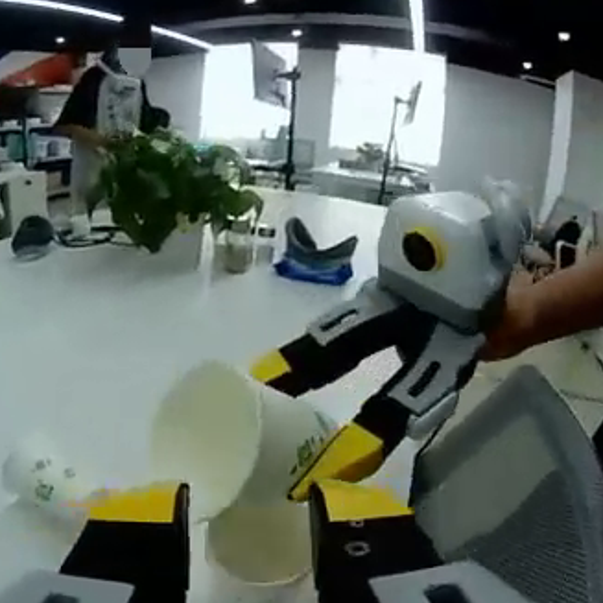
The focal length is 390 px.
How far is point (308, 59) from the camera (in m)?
5.050
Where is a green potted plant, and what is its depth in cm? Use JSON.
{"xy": [161, 185], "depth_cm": 76.3}
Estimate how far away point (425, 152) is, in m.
4.752
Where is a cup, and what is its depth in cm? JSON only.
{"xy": [231, 437], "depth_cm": 15.5}
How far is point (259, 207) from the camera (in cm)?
92.0
